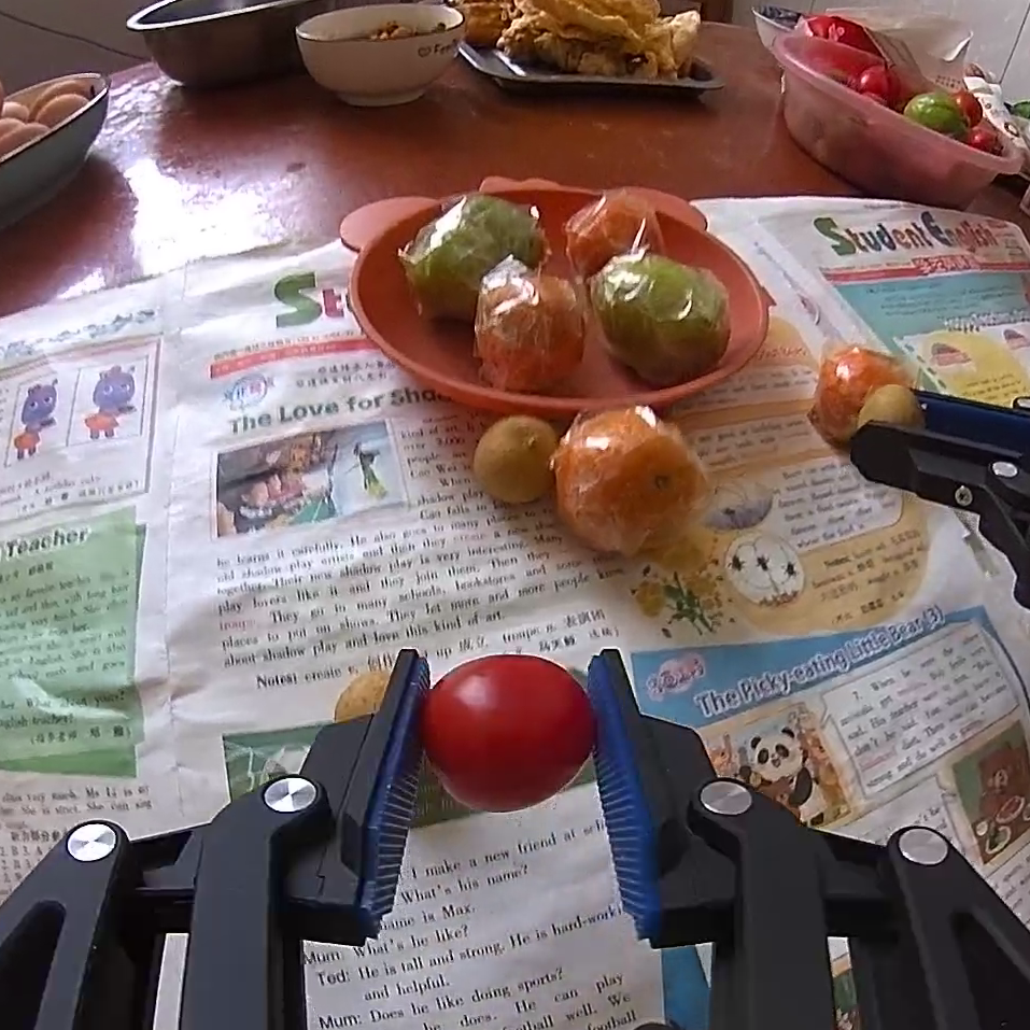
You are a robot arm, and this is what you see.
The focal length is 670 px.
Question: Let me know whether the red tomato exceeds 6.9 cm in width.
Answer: No.

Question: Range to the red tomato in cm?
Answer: The depth is 10.3 cm.

